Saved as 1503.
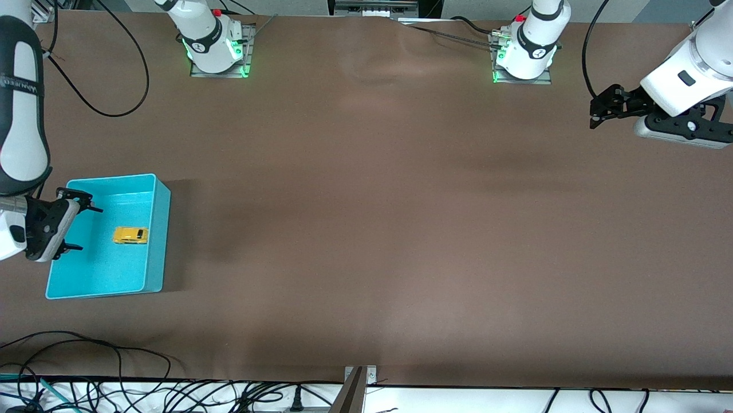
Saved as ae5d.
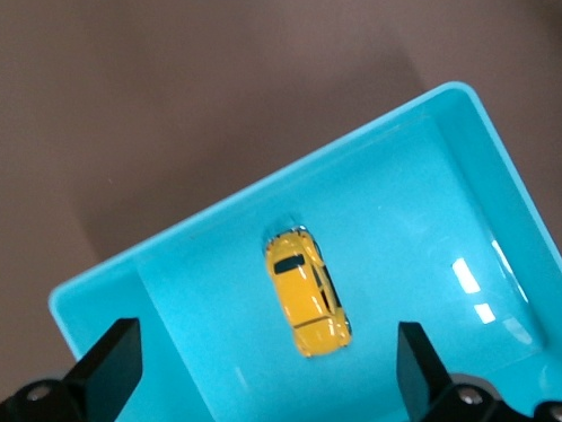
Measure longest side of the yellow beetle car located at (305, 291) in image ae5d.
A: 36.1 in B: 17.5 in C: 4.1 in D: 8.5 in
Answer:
C
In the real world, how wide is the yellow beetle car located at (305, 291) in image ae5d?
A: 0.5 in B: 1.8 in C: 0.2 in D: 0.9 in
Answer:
B
